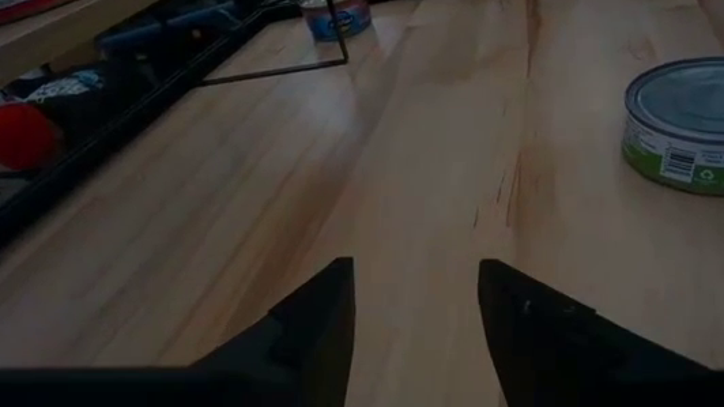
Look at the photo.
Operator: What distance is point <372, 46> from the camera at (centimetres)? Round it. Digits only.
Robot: 48
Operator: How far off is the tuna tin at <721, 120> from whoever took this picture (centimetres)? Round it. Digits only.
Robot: 20
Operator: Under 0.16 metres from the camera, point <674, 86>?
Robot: No
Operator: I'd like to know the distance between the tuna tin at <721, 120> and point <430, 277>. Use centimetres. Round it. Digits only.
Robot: 16
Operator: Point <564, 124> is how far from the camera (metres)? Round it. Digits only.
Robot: 0.28
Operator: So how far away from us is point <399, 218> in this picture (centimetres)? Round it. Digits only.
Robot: 26
